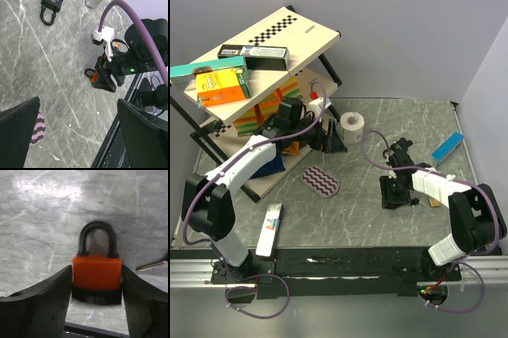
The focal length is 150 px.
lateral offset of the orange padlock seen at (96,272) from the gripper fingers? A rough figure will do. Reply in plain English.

For the orange padlock seen at (96,272): 1 millimeter to the right.

